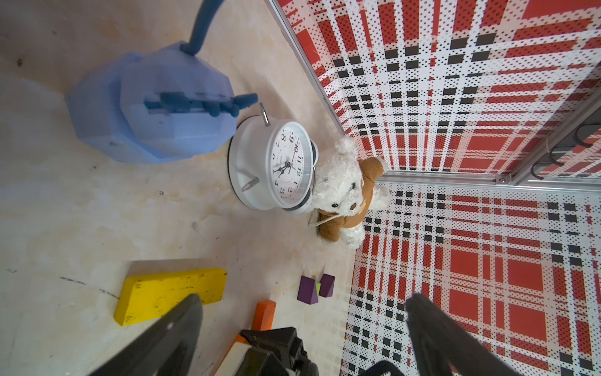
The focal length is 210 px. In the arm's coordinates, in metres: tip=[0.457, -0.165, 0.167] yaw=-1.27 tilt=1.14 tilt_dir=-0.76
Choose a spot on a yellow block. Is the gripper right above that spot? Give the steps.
Yellow block: at (153, 293)
Going straight down, the gripper lands at: (134, 255)
Offset right in the image ≈ 0.007 m
Offset up in the image ≈ -0.028 m
Image right, in the arm's axes = (cos(yaw), sin(yaw)) = (cos(-1.27), sin(-1.27)) = (0.296, -0.955)
Image up, in the arm's axes = (-sin(yaw), cos(yaw)) = (0.955, 0.296)
Move = offset right × image right + offset up × image up = 0.007 × (0.296, -0.955) + (-0.028) × (0.955, 0.296) = (-0.025, -0.015) m
Goal = tip + move = (0.457, -0.165) + (-0.025, -0.015) = (0.432, -0.180) m
Length of the move = √((-0.025)² + (-0.015)²) = 0.029 m
Lined up (within 0.02 m)? 0.029 ≥ 0.02, so no
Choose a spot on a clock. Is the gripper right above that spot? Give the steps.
Clock: at (272, 153)
Going straight down, the gripper lands at: (134, 255)
Offset right in the image ≈ 0.099 m
Offset up in the image ≈ 0.081 m
Image right, in the arm's axes = (cos(yaw), sin(yaw)) = (cos(-1.27), sin(-1.27)) = (0.296, -0.955)
Image up, in the arm's axes = (-sin(yaw), cos(yaw)) = (0.955, 0.296)
Move = offset right × image right + offset up × image up = 0.099 × (0.296, -0.955) + 0.081 × (0.955, 0.296) = (0.107, -0.071) m
Goal = tip + move = (0.457, -0.165) + (0.107, -0.071) = (0.564, -0.236) m
Length of the move = √(0.107² + (-0.071)²) = 0.128 m
Lined up (within 0.02 m)? 0.128 ≥ 0.02, so no
